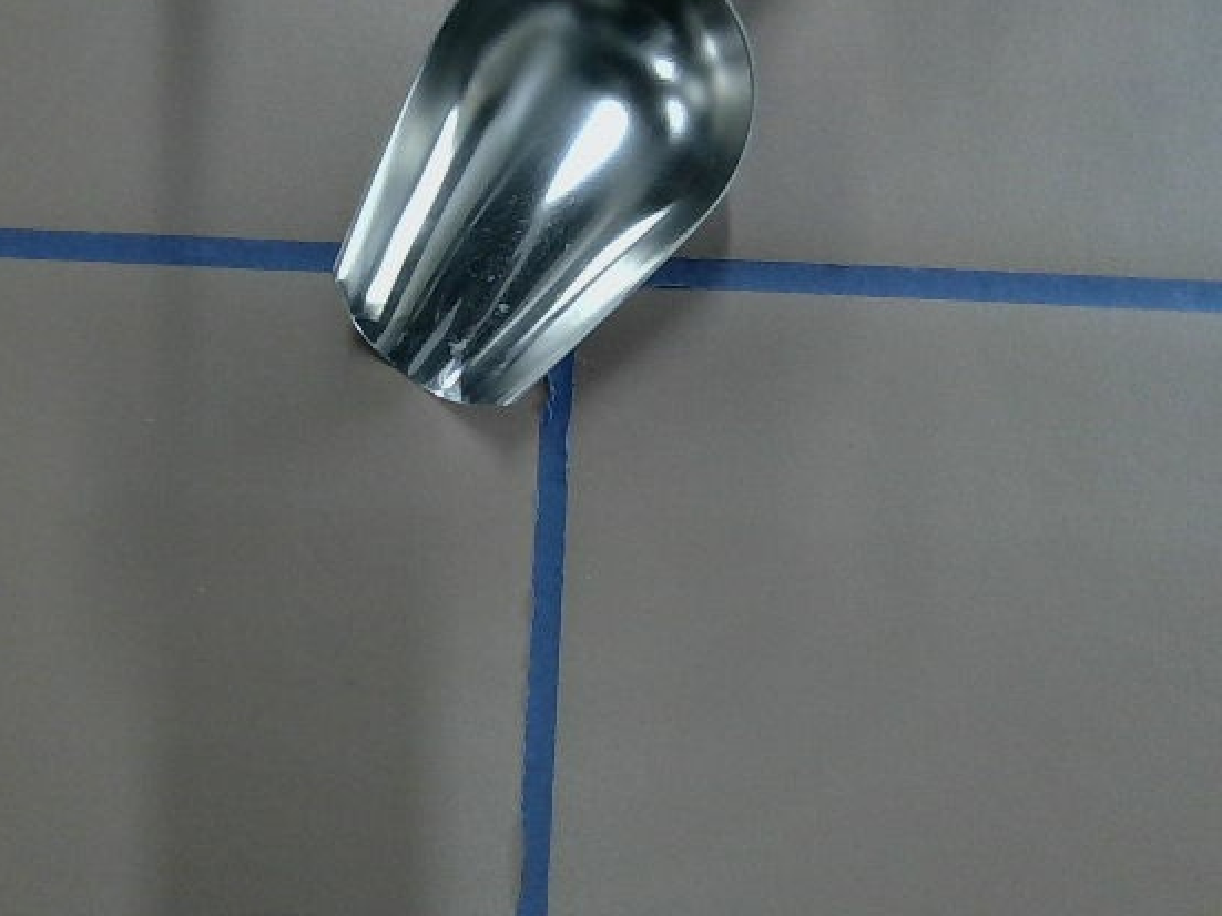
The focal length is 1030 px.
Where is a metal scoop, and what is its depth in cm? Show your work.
Pixel: (544, 165)
Opposite edges: (436, 35), (731, 183)
Size in the image = sqrt((731 - 436)^2 + (183 - 35)^2) = 330 px
Real size ≈ 9.8 cm
Depth = focal length * real size / size in the image = 1030 * 9.8 / 330 = 30.6 cm
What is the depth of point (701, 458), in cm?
33.5
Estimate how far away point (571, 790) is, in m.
0.332
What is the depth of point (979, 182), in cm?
33.6
